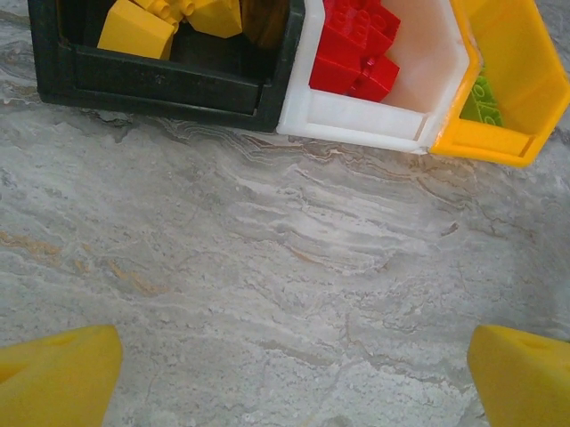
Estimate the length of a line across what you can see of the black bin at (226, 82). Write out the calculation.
Physical size ≈ 12.0 cm
Opposite edges: (36, 65), (291, 65)
Size in pixels = 291 - 36 = 255 px
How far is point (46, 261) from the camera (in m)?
0.165
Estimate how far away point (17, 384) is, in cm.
6.2
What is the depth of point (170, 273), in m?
0.186
